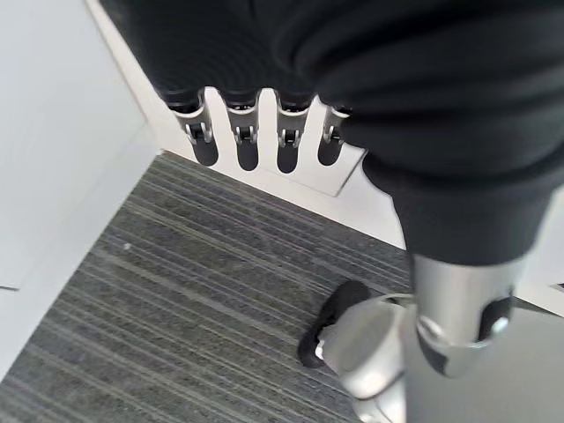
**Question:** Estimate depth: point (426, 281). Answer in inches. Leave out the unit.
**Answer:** 3.1

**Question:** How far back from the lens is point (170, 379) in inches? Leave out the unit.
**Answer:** 19.5

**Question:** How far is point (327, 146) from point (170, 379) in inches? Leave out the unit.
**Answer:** 20.6

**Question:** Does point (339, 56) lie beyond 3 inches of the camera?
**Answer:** Nope

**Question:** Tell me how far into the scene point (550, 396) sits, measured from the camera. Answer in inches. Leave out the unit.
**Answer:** 5.1

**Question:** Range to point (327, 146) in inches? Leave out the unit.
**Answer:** 6.2

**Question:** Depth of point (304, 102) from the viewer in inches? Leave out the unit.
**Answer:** 4.6

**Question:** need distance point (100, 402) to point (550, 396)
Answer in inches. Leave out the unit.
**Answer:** 24.0

